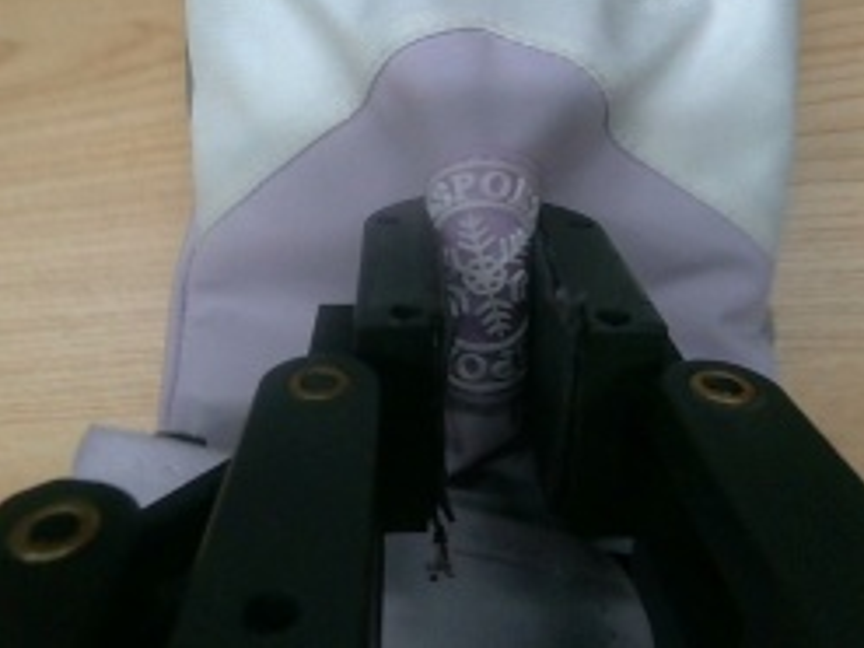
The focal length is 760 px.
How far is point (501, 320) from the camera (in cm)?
8.9
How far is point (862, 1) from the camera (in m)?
0.161
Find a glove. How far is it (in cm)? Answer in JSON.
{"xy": [491, 15], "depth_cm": 9.3}
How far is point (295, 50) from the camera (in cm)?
10.6
